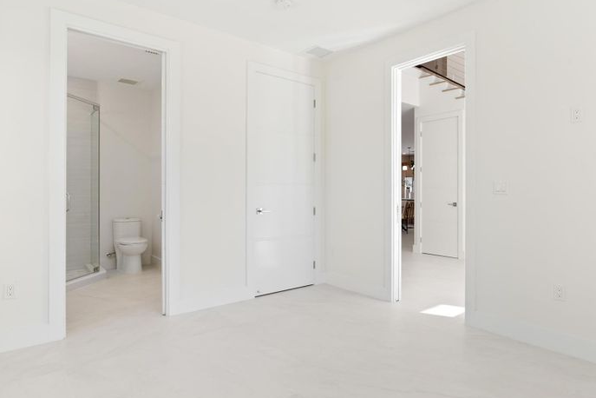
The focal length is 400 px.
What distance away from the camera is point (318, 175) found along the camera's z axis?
4.84 meters

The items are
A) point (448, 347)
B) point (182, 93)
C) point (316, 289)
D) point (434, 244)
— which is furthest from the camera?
point (434, 244)

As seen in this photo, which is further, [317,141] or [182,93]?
[317,141]

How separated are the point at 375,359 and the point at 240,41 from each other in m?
3.26

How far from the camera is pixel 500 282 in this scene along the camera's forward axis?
308cm

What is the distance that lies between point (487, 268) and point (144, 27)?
3.55 m

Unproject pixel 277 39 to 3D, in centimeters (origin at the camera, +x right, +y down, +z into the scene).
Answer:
(-21, -165, 416)

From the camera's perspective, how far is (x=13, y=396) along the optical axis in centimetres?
239

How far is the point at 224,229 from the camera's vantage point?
13.5 feet

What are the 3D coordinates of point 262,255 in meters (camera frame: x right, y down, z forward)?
(-0.37, 0.59, 4.41)

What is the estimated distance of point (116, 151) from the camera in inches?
242

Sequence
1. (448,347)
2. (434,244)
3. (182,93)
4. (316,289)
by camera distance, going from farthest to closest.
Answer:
1. (434,244)
2. (316,289)
3. (182,93)
4. (448,347)

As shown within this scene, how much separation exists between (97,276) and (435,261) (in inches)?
185

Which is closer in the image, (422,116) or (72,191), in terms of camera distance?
(72,191)

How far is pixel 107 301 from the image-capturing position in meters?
4.24

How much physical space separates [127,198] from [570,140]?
571 centimetres

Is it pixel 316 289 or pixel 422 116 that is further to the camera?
pixel 422 116

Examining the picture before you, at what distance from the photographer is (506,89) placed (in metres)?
3.00

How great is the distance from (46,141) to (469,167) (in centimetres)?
332

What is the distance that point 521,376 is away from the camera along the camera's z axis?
7.78ft

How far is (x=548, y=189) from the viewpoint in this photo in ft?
9.06

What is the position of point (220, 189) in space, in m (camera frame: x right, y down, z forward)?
(-0.75, -0.10, 4.09)

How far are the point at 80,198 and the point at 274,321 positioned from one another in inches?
134
